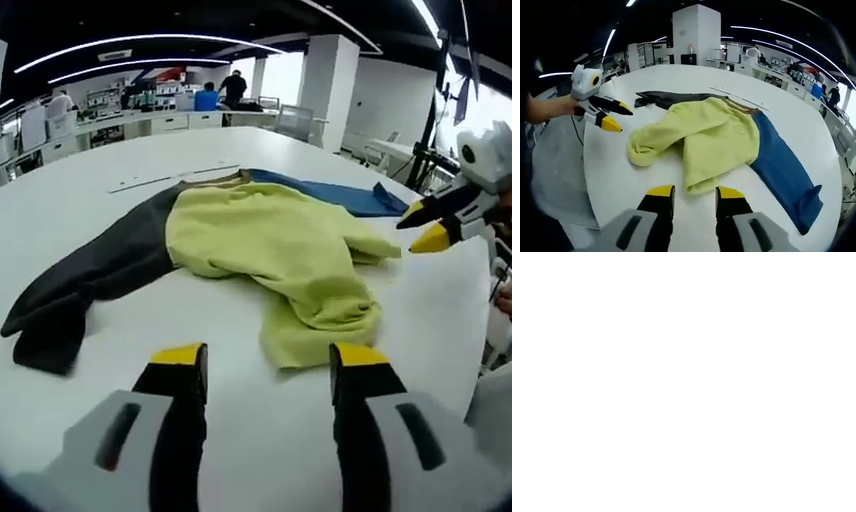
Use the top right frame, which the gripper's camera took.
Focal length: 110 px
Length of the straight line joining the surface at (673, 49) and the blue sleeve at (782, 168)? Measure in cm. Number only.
347.6
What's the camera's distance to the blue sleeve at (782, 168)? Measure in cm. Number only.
17.0
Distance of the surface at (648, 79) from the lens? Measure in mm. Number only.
722
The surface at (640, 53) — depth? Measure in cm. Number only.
425.8
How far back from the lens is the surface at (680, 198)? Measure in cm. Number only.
14.6
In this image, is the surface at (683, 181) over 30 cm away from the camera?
No
